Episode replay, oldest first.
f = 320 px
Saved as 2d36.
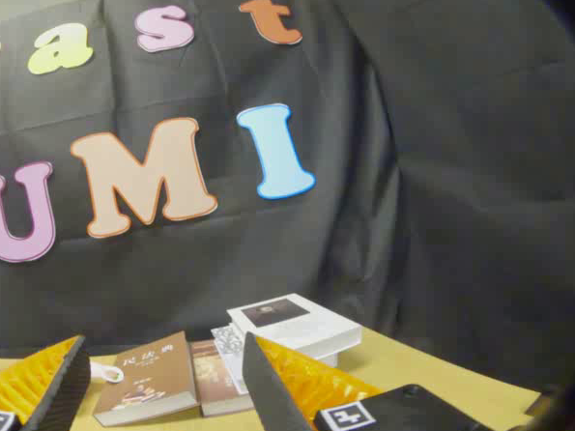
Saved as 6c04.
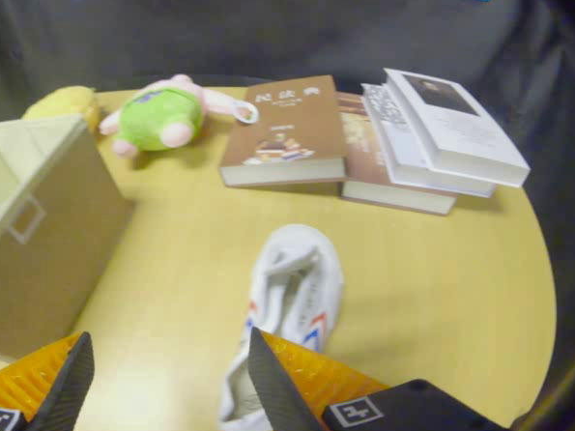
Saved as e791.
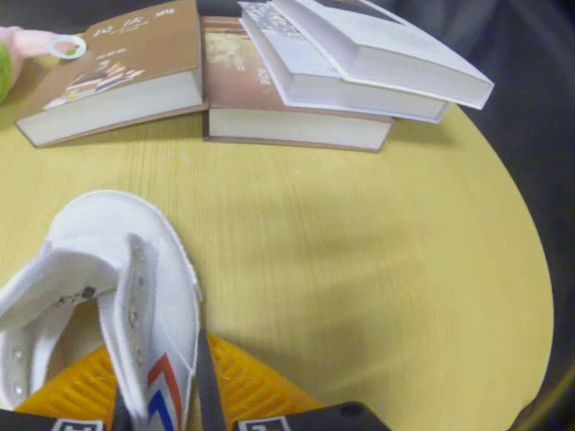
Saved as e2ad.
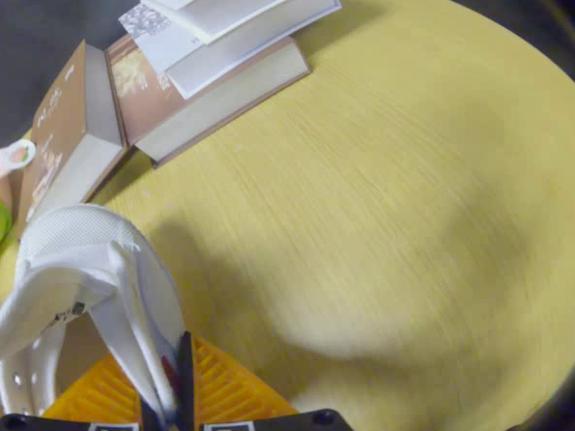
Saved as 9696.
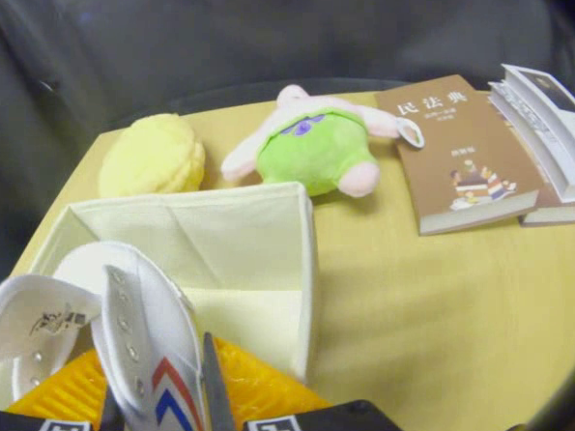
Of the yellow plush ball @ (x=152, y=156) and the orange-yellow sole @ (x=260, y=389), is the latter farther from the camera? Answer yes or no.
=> no
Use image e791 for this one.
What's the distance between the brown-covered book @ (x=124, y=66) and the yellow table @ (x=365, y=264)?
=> about 264 mm
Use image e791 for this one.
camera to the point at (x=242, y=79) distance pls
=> about 271 mm
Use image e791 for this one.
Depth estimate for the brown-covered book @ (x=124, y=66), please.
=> about 217 mm
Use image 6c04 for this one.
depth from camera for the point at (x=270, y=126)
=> about 472 mm
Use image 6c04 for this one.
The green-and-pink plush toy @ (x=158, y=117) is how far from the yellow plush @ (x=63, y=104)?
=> about 243 mm
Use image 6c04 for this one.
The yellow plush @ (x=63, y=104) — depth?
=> about 453 mm
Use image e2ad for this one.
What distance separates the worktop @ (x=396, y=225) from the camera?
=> about 182 mm
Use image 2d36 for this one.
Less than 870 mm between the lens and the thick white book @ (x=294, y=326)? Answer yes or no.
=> yes
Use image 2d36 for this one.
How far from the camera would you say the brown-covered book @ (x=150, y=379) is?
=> about 434 mm
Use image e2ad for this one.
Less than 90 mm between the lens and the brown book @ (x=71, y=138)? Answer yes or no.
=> no
